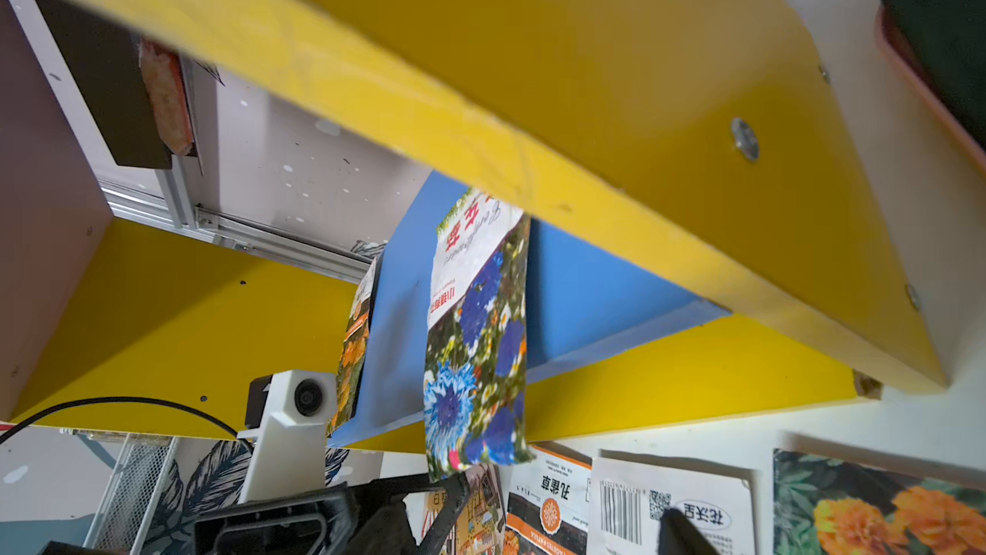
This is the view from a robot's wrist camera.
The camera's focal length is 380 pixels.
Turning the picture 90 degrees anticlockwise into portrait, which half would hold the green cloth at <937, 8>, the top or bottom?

Top

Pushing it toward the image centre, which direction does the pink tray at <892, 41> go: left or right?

Left

